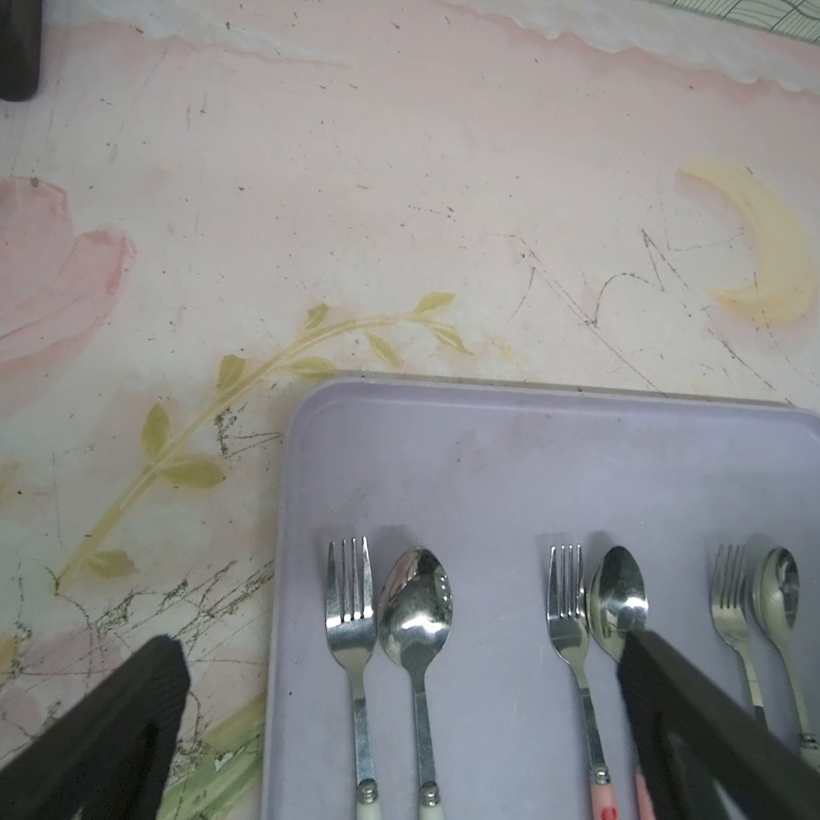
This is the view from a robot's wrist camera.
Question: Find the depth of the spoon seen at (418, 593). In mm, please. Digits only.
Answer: 214

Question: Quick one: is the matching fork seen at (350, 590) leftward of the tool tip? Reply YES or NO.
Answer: YES

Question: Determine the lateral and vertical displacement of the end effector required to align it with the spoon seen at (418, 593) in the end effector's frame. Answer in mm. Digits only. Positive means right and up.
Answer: 6, -84

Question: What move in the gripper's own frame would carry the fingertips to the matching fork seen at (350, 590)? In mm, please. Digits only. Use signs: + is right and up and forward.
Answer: -27, -91, 99

